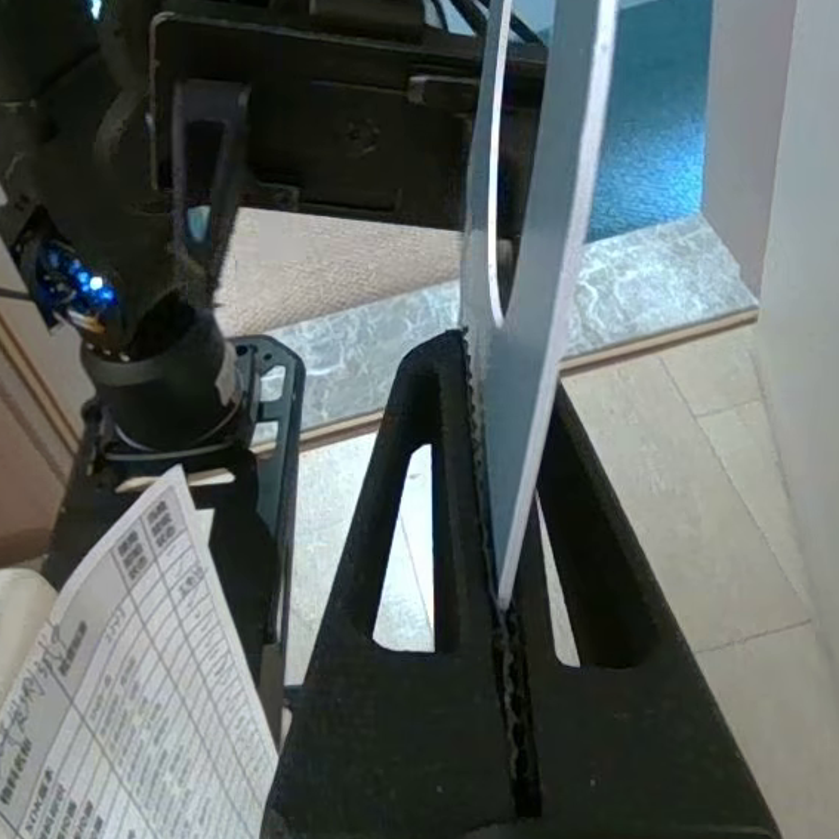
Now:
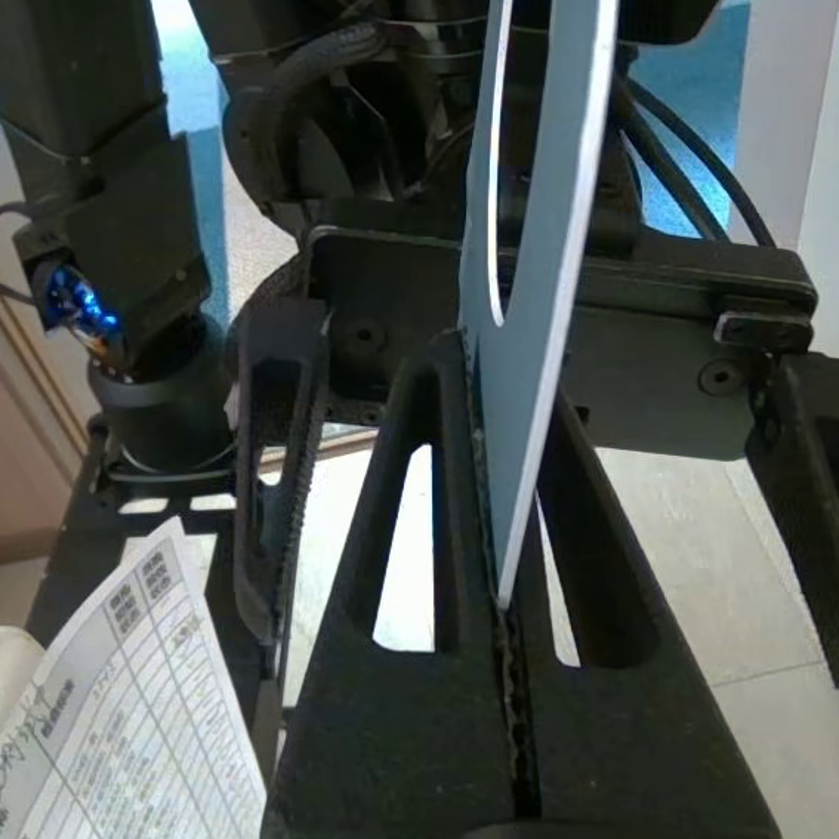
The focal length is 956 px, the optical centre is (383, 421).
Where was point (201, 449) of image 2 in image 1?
[196, 424]
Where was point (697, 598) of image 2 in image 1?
[688, 566]
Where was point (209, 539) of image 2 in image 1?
[206, 511]
